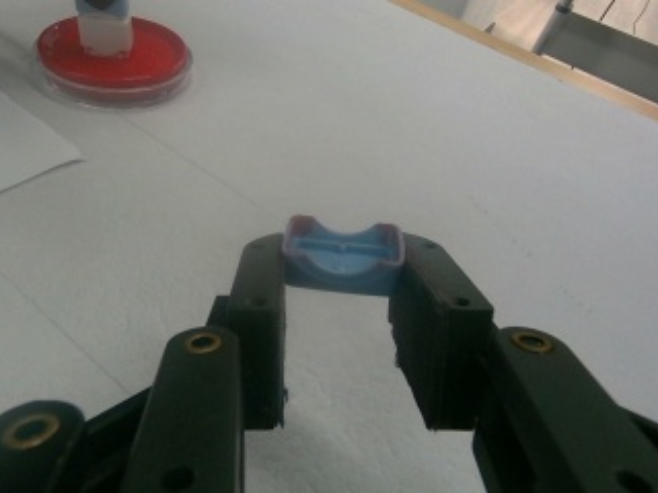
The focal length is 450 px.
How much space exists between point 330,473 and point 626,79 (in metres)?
1.719

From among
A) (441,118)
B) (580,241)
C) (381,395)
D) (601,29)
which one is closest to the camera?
(381,395)

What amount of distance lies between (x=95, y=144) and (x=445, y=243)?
16.6 cm

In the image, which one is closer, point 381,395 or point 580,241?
point 381,395

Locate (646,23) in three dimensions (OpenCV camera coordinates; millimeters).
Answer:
(1197, -844, 1762)

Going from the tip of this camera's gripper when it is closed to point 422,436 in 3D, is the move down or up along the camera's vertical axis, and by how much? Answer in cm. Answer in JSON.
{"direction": "down", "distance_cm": 5.4}

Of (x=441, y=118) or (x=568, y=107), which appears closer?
(x=441, y=118)

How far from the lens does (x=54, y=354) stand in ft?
0.434

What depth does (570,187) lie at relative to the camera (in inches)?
10.45

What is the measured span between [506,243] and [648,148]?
0.601 feet

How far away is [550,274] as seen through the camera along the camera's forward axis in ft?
0.692

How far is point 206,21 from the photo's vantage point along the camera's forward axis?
306 millimetres

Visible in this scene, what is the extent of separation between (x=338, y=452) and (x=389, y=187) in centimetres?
13.2

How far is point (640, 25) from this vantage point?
5.702 ft

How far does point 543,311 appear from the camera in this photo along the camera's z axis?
0.194m

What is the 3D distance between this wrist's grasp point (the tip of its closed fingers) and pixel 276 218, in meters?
0.086

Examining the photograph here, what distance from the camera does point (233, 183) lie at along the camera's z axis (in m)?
0.202

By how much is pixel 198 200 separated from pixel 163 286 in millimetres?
48

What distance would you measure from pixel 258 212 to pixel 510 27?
257.1 cm

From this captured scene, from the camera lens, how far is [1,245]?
0.152 metres

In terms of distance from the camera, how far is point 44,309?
0.462 ft

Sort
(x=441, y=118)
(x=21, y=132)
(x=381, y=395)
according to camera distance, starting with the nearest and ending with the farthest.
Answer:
(x=381, y=395)
(x=21, y=132)
(x=441, y=118)

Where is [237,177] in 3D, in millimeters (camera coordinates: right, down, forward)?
(-43, -32, 205)

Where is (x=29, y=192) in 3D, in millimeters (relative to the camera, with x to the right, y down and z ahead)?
(-120, -22, 171)

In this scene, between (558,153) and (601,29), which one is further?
(601,29)

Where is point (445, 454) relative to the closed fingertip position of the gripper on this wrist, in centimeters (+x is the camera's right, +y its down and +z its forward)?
(3.5, 5.9, 2.9)

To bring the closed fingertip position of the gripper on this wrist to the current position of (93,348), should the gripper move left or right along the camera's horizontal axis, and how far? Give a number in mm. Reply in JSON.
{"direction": "left", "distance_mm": 76}
